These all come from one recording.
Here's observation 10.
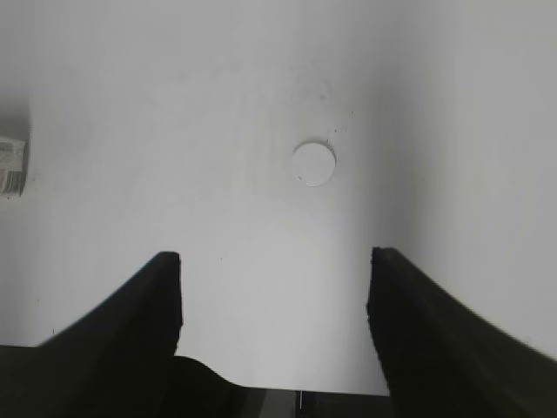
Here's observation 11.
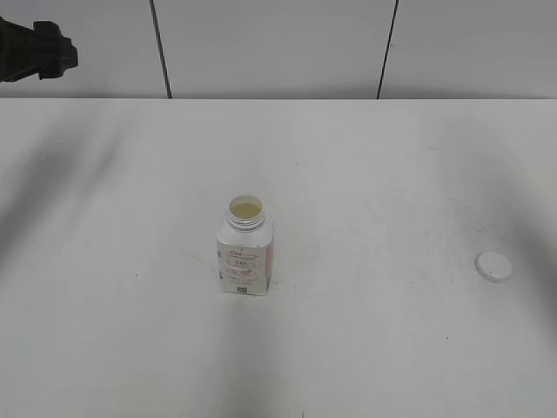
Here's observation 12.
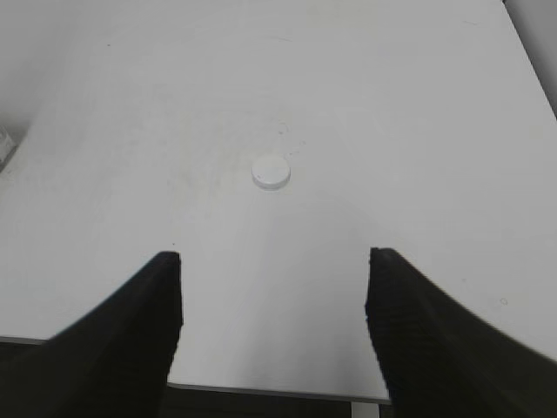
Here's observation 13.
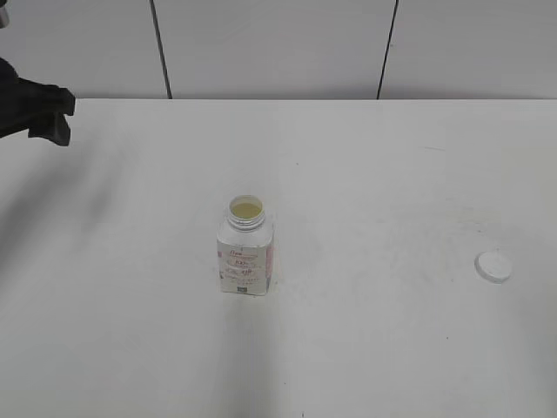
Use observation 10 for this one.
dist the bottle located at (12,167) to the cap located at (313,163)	271 mm
